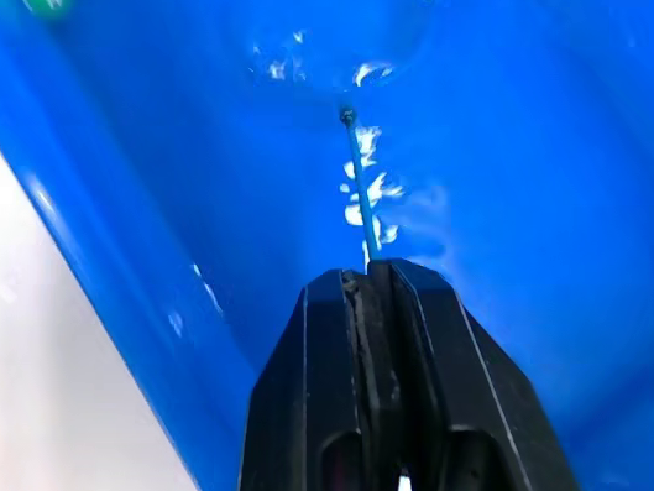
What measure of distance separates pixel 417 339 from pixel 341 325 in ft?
0.034

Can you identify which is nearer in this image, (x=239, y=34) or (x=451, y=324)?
(x=451, y=324)

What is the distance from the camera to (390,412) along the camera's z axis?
0.061m

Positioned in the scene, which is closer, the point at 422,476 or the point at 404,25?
the point at 422,476

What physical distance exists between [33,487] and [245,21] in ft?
0.533

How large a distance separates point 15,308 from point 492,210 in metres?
0.159

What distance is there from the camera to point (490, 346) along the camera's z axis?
0.213 feet

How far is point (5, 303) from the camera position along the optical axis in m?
0.156

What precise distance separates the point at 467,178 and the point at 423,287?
0.094 meters

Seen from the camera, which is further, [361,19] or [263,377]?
[361,19]

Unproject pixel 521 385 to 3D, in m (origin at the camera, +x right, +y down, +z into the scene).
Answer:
(0.025, 0.018, 0.061)

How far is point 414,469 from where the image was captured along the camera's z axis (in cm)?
6.3

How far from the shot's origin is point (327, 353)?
0.207 ft

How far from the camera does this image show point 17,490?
152mm

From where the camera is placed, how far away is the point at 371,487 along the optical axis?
62 mm

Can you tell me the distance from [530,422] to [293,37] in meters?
0.131

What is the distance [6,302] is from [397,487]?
0.147 meters

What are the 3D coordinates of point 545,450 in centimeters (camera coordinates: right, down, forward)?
(2.6, 2.4, 5.6)

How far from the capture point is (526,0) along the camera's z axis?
160 millimetres

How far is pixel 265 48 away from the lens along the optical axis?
0.150 m

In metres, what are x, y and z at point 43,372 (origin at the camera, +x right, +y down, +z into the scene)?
(-0.092, 0.042, 0.156)
